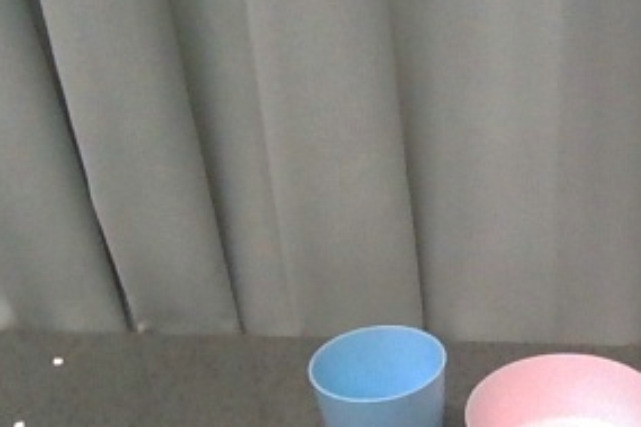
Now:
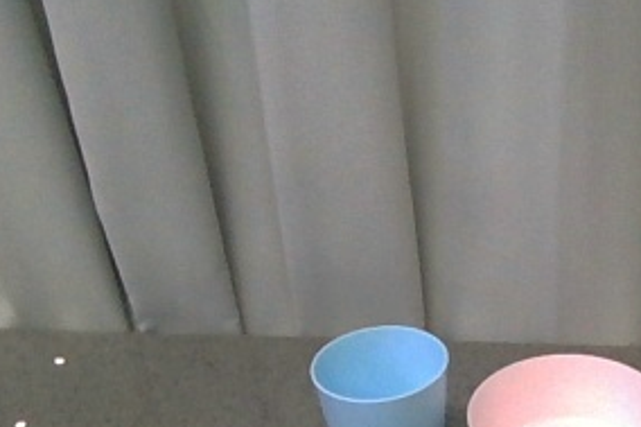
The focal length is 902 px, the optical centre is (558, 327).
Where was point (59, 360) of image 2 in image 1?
[58, 360]
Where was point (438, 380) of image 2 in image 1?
[437, 380]
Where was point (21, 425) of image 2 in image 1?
[19, 426]
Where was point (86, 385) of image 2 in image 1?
[85, 385]
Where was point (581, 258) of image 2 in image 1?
[579, 258]
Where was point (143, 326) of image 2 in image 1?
[141, 327]
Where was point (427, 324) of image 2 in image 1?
[426, 323]
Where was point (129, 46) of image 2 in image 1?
[127, 47]
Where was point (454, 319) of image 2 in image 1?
[452, 319]
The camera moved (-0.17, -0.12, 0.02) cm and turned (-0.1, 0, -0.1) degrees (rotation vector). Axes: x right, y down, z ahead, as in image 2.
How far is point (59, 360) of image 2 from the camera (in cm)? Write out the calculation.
Match in image 1: (58, 360)
Lens distortion: small
Corrected for the turn = (58, 360) rotated by (0.1, 0, 0.1) degrees = (58, 358)
Shift in y = 358 − 360 = -2 px, too small to triangulate
Depth ≈ 67.1 cm
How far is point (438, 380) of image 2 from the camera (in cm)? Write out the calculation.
Match in image 1: (437, 380)
Lens distortion: small
Corrected for the turn = (437, 380) rotated by (0.1, 0, 0.1) degrees = (437, 378)
Shift in y = 378 − 380 = -2 px, too small to triangulate
Depth ≈ 50.1 cm
